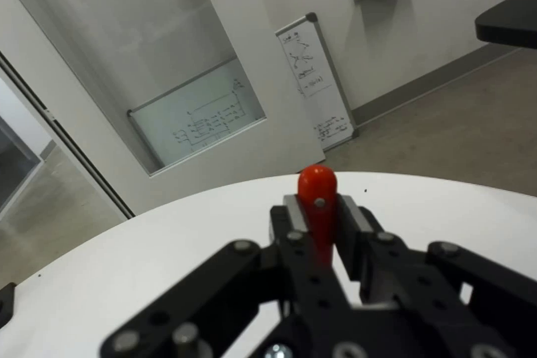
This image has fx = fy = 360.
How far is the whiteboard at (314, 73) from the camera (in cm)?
171.9
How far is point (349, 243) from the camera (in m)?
0.138
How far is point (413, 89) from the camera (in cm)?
181.5
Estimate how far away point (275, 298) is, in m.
0.127
